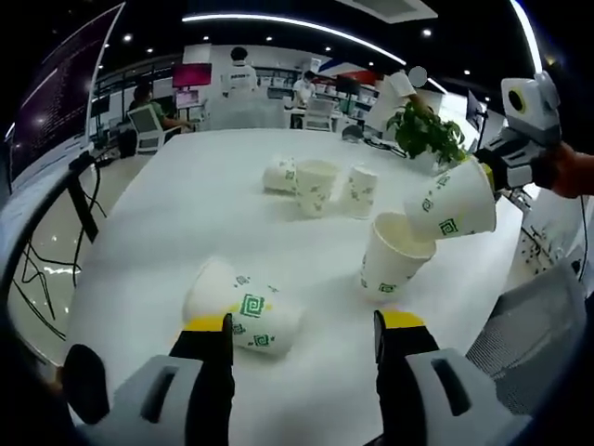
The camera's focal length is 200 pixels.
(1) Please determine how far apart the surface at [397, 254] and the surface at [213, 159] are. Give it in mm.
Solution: 561
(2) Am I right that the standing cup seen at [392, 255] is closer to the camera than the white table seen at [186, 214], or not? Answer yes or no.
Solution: Yes
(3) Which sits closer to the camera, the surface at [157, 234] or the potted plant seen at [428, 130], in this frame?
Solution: surface at [157, 234]
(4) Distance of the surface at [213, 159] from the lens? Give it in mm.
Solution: 532
